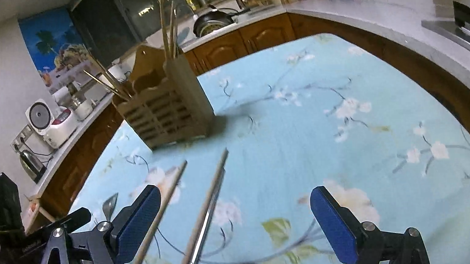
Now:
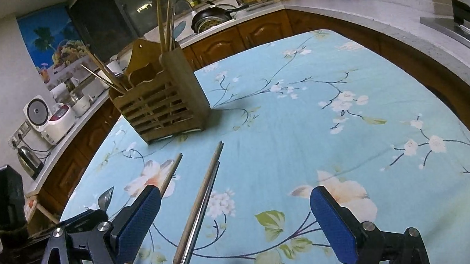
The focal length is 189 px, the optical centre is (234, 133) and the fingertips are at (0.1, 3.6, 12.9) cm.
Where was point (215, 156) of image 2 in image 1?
[220, 164]
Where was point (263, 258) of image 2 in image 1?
out of view
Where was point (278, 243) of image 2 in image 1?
[284, 250]
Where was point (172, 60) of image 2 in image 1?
[176, 68]
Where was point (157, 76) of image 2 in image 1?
[161, 84]
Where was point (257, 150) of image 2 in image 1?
[263, 158]
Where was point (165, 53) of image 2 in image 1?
[169, 60]
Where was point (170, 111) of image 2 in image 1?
[174, 118]
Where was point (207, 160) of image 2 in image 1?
[212, 167]
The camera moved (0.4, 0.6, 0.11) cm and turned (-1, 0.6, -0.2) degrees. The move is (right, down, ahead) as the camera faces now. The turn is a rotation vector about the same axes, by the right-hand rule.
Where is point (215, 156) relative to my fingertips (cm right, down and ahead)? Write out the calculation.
Same point in image 1: (220, 164)
Lens distortion: small
With the camera's turn undone = (220, 164) rotated by (1, -0.6, 0.2) degrees = (218, 161)
Shift in y = 161 − 156 = 5 px, too small to triangulate
Depth ≈ 24.3 cm
Right of the camera = (x − centre x) × depth ÷ focal length = (215 − 234) × 24.3 ÷ 189 = -2.4 cm
Down from the camera = (y − centre y) × depth ÷ focal length = (156 − 133) × 24.3 ÷ 189 = 3.0 cm
From the fingertips = (right, down, depth) − fingertips = (-2.4, 3.0, 24.3) − (0.1, 3.6, 12.9) = (-2.5, -0.6, 11.4) cm
Is that point where the fingertips would close? no
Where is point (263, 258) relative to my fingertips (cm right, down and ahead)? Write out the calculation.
Same point in image 1: out of view, so can't triangulate
Depth ≈ 12.6 cm
Right of the camera ≈ 2.4 cm
Down from the camera ≈ 10.1 cm
From the fingertips = (right, down, depth) − fingertips = (2.4, 10.1, 12.6) − (0.1, 3.6, 12.9) = (2.3, 6.5, -0.3) cm
Is that point where the fingertips would close? no
